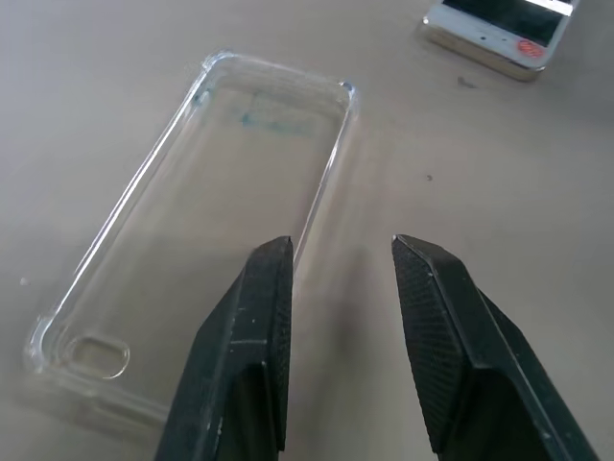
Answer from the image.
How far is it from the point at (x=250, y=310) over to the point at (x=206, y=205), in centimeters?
About 5.8 cm
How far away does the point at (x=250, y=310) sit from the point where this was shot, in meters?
About 0.069 m
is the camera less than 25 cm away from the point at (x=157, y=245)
Yes
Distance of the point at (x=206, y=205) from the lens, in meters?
About 0.119 m
